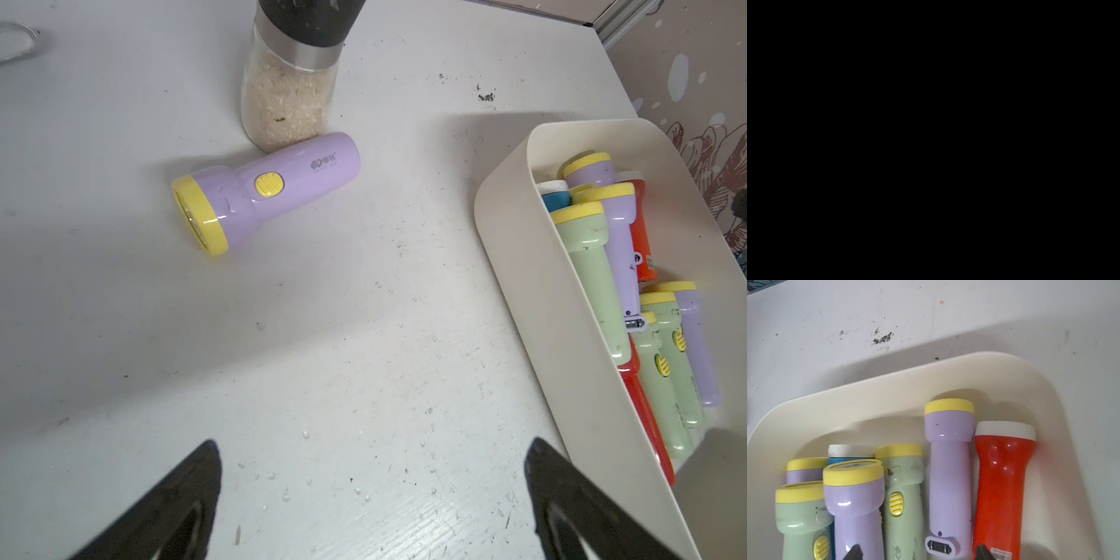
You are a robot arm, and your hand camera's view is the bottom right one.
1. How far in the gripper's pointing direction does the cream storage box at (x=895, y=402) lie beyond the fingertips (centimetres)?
approx. 13.4 cm
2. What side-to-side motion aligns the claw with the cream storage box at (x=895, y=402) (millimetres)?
left by 23 mm
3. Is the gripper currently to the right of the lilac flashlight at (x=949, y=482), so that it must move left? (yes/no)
no
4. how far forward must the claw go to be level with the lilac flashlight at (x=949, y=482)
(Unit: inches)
approx. 3.2 in
